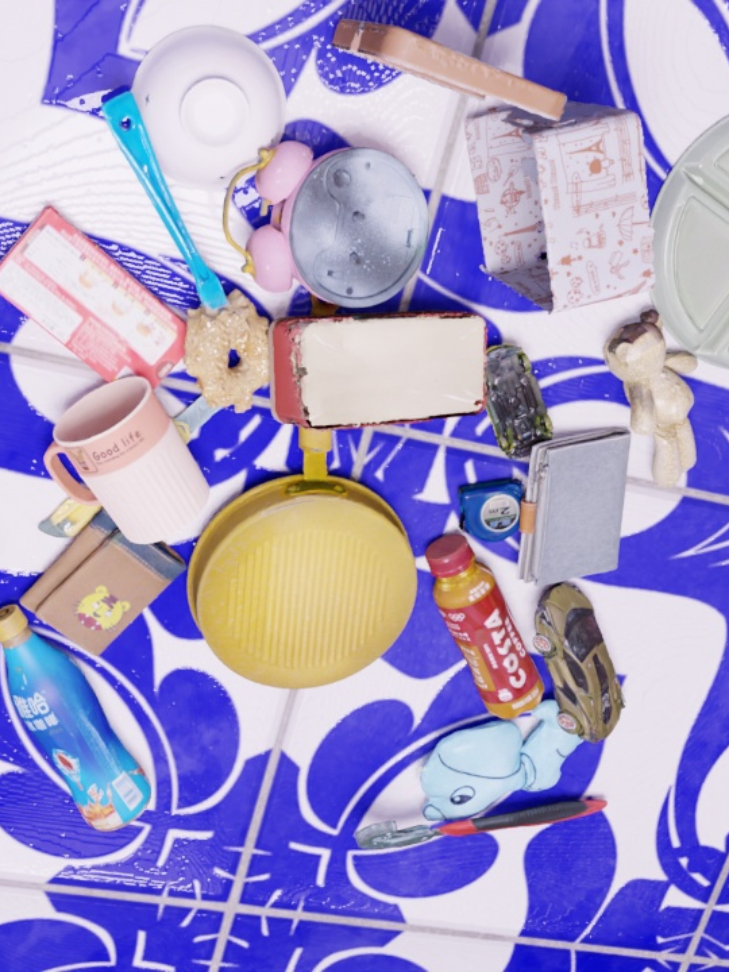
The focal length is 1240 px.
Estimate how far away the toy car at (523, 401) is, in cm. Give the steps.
Endpoints: (492, 346), (529, 455)
Actual size ≈ 9.7 cm
Apparent size = √((529 - 492)² + (455 - 346)²) = 115 px
Distance from the camera = focal length · actual size / apparent size = 1240 · 9.7 / 115 = 104.6 cm
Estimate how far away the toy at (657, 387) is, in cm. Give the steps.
Endpoints: (626, 323), (682, 478)
Actual size ≈ 14.0 cm
Apparent size = √((682 - 626)² + (478 - 323)²) = 165 px
Distance from the camera = focal length · actual size / apparent size = 1240 · 14.0 / 165 = 105.2 cm
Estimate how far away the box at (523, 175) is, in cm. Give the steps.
Endpoints: (334, 45), (644, 157)
Actual size ≈ 23.7 cm
Apparent size = √((644 - 334)² + (157 - 45)²) = 330 px
Distance from the camera = focal length · actual size / apparent size = 1240 · 23.7 / 330 = 89.1 cm
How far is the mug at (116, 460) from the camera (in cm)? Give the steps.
Endpoints: (91, 390), (181, 541)
Actual size ≈ 13.8 cm
Apparent size = √((181 - 91)² + (541 - 390)²) = 176 px
Distance from the camera = focal length · actual size / apparent size = 1240 · 13.8 / 176 = 97.2 cm
